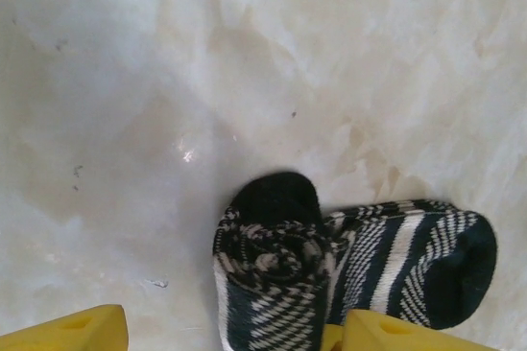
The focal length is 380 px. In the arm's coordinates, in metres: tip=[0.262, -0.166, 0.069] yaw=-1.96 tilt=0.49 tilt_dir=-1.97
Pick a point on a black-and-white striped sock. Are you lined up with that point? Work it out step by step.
Black-and-white striped sock: pixel (282, 283)
Spot straight below the gripper: (163, 221)
Offset right in the image: about 0.024 m
Offset up in the image: about -0.006 m
Image right, in the arm's axes = (cos(yaw), sin(yaw)) = (cos(-1.96), sin(-1.96)) = (-0.379, -0.925)
Image up, in the arm's axes = (-sin(yaw), cos(yaw)) = (0.925, -0.379)
Move = offset right * image right + offset up * image up = 0.024 * (-0.379, -0.925) + (-0.006) * (0.925, -0.379) = (-0.015, -0.020) m
Goal = tip + move = (0.262, -0.166) + (-0.015, -0.020) = (0.247, -0.186) m
Length of the move = sqrt((-0.015)^2 + (-0.020)^2) = 0.025 m
Lined up (within 0.02 m)? 0.025 >= 0.02, so no
